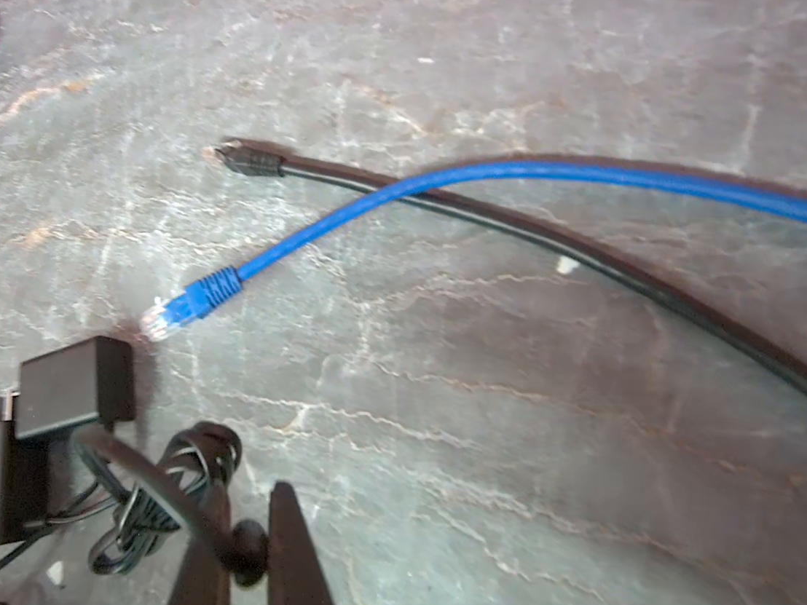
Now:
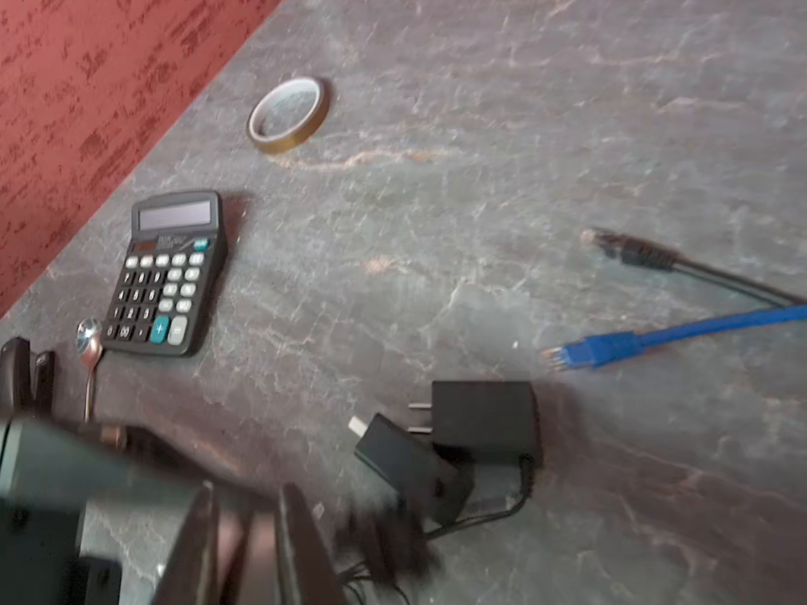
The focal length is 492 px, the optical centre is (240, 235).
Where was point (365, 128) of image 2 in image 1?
[27, 62]
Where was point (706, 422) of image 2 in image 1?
[313, 346]
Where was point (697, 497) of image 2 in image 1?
[304, 436]
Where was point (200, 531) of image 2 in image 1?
on the gripper
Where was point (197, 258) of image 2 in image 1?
out of view
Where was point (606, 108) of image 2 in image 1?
out of view
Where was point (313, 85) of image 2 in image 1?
out of view
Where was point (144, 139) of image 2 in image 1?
out of view
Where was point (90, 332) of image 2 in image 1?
out of view
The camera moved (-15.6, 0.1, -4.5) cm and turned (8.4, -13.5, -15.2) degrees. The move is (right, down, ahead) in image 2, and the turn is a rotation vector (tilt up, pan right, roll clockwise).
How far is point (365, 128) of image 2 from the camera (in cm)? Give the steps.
In image 1: (27, 62)
Lens distortion: small, but non-square pixels can throw off triangulation
Depth: about 45.9 cm
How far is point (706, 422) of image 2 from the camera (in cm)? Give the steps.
In image 1: (313, 346)
Lens distortion: small, but non-square pixels can throw off triangulation
Depth: about 22.5 cm
